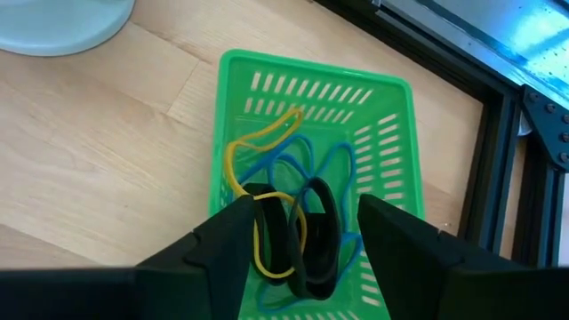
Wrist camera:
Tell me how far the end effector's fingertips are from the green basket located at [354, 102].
About 10.3 cm.

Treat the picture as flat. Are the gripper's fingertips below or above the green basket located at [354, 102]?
Below.

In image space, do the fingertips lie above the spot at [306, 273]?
Yes.

